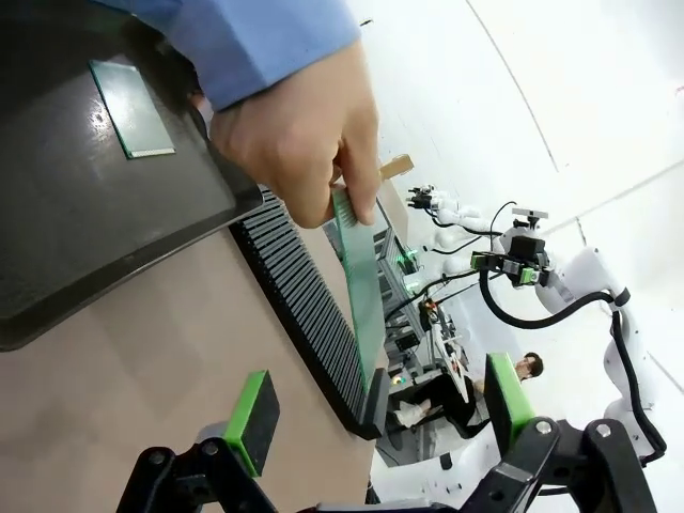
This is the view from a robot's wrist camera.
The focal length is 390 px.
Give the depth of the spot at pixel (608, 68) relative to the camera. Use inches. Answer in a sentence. The spot at pixel (608, 68) lies at roughly 124.0 inches from the camera.
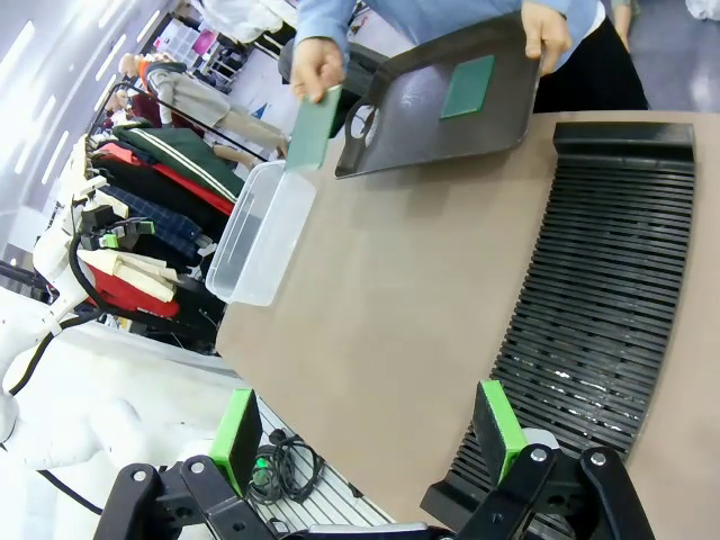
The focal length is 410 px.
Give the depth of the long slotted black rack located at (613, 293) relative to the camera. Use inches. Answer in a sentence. The long slotted black rack located at (613, 293) lies at roughly 14.1 inches from the camera.
